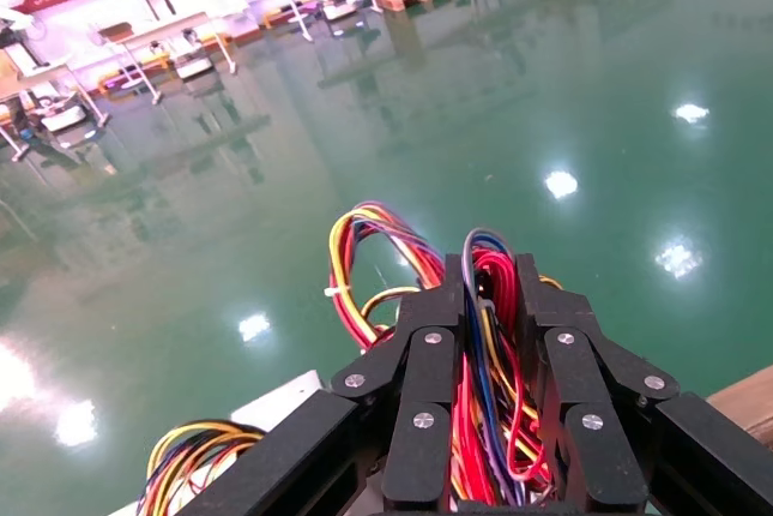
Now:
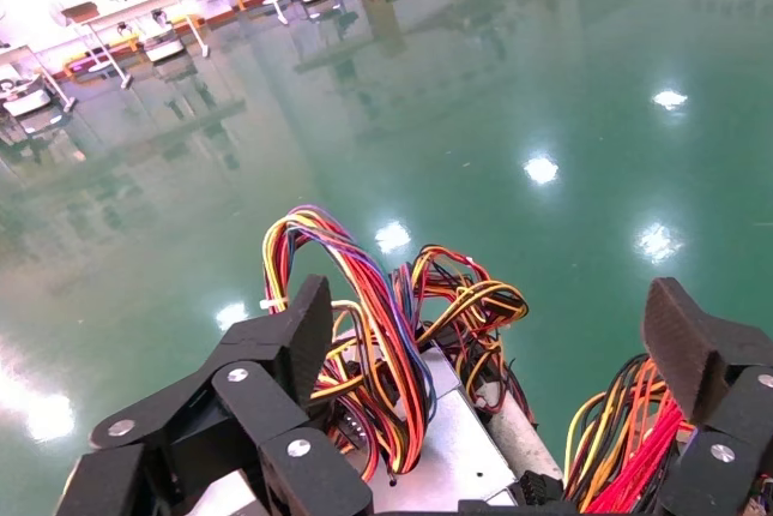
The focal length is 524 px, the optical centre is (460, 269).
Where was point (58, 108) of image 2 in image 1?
[92, 123]
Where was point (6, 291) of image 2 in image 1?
[41, 298]
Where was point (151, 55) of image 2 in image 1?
[181, 72]
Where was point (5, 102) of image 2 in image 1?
[43, 118]
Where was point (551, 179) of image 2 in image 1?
[572, 192]
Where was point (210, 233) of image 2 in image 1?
[236, 244]
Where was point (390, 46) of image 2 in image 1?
[411, 61]
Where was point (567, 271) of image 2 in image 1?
[588, 283]
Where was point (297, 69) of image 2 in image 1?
[321, 84]
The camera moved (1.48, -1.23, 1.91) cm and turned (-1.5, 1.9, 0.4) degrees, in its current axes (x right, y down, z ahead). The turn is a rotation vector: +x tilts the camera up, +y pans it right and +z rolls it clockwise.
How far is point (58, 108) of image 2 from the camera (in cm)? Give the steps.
Same point in image 1: (92, 123)
Lens distortion: small
Corrected for the turn = (92, 123) rotated by (1.5, -1.9, -0.4) degrees = (61, 107)
Shift in x = 61 - 58 = 3 px, too small to triangulate
Estimated depth ~ 499.7 cm
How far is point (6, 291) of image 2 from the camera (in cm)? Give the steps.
Same point in image 1: (41, 298)
Lens distortion: small
Corrected for the turn = (41, 298) rotated by (1.5, -1.9, -0.4) degrees = (12, 288)
Shift in x = 12 - 6 = 6 px, too small to triangulate
Estimated depth ~ 270.4 cm
